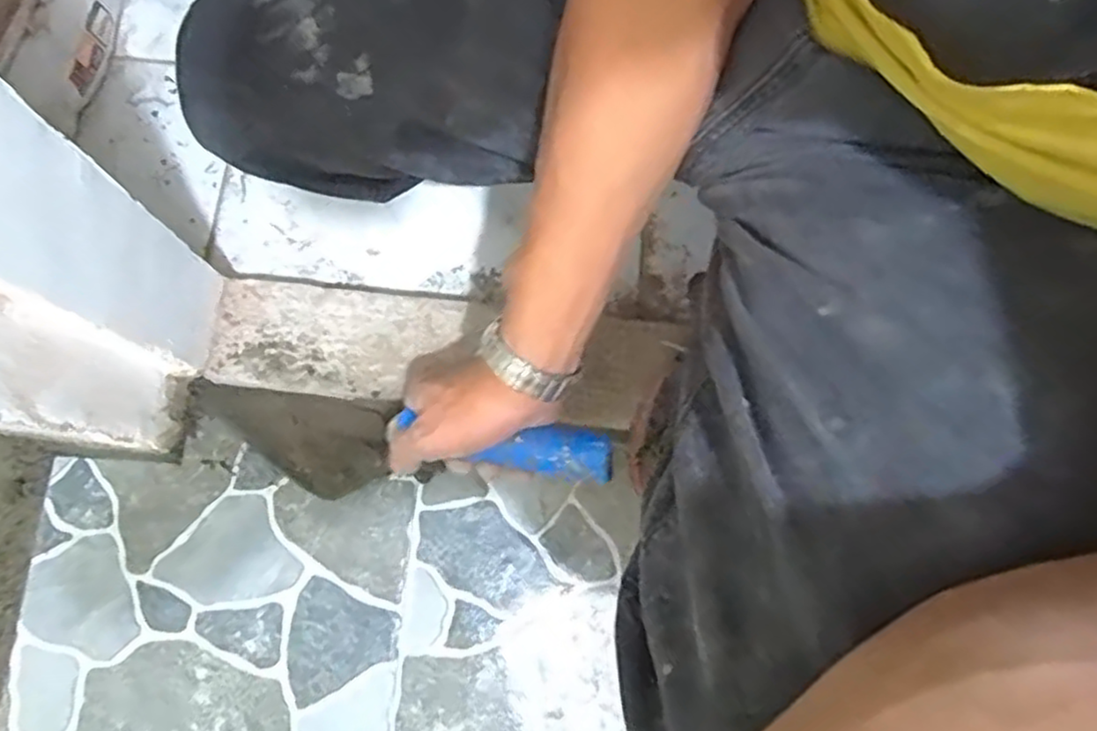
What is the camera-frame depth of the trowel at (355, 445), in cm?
52.1
